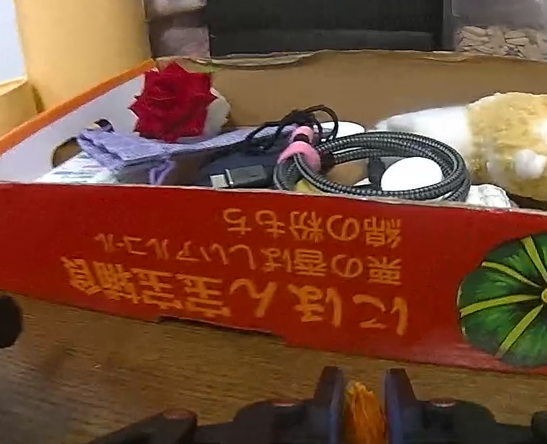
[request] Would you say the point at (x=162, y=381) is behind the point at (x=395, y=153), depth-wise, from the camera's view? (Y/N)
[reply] N
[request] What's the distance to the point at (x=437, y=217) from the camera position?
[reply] 13.9 centimetres
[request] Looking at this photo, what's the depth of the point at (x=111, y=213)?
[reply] 18.5 centimetres
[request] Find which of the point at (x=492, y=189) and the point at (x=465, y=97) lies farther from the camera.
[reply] the point at (x=465, y=97)
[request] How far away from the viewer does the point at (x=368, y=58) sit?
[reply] 34.1 centimetres
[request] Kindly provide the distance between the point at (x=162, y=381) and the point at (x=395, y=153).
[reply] 15.7 centimetres
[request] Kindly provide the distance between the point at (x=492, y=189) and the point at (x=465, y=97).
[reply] 14.1 centimetres
